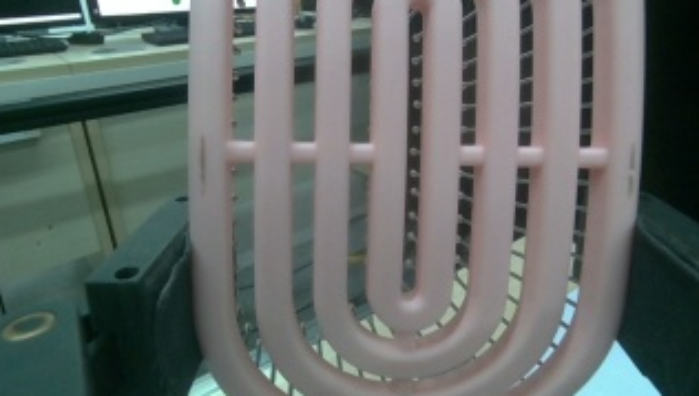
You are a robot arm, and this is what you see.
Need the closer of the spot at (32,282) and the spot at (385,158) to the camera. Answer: the spot at (385,158)
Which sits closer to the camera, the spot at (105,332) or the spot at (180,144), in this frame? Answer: the spot at (105,332)
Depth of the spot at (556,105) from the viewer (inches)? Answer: 2.9 inches
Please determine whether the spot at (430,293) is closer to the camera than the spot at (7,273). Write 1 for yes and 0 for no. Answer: 1
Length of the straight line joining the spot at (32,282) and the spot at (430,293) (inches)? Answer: 70.4 inches
